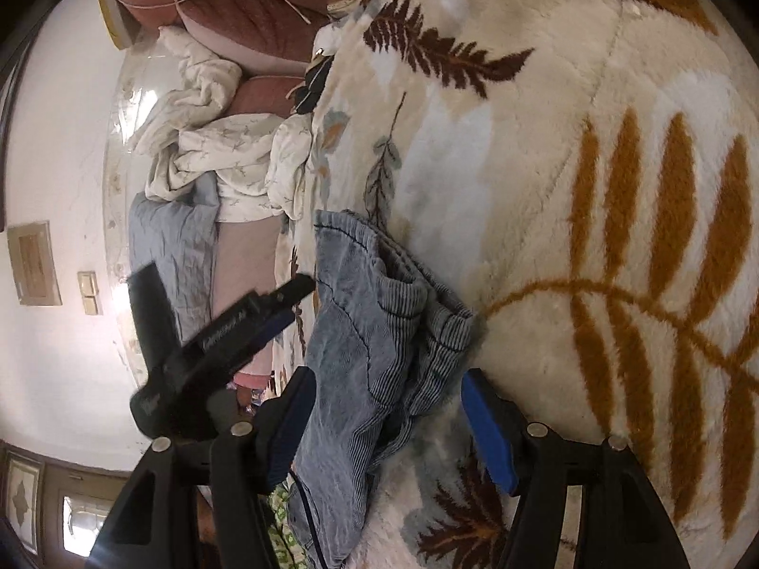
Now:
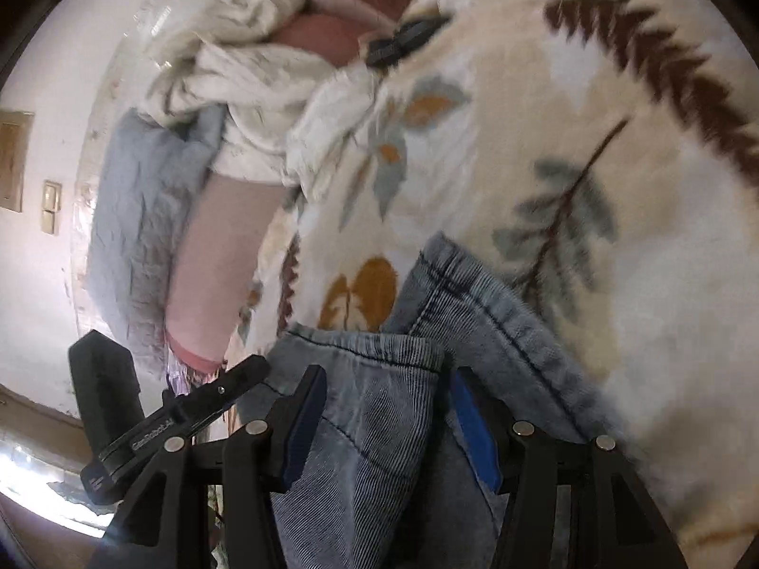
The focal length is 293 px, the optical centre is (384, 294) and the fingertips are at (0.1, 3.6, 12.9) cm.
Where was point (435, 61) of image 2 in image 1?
[331, 96]
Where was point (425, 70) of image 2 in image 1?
[327, 105]
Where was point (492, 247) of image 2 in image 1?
[363, 203]
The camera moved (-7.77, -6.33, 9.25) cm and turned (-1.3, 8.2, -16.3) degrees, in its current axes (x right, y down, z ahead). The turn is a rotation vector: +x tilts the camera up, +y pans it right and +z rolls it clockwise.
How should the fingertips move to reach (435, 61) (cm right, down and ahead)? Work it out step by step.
Match in image 1: (331, 96)
Lens distortion: too large to triangulate
Depth ~ 18.8 cm
Right of the camera ~ 4.3 cm
Down from the camera ~ -19.9 cm
Offset = (right, down, depth) - fingertips = (4.3, -19.9, 18.8) - (0.1, 3.6, 12.9) = (4.2, -23.5, 5.9) cm
Between the fingers? no
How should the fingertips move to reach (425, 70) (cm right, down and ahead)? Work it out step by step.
Match in image 1: (327, 105)
Lens distortion: too large to triangulate
Depth ~ 19.8 cm
Right of the camera ~ 3.6 cm
Down from the camera ~ -19.5 cm
Offset = (right, down, depth) - fingertips = (3.6, -19.5, 19.8) - (0.1, 3.6, 12.9) = (3.5, -23.1, 6.9) cm
Between the fingers? no
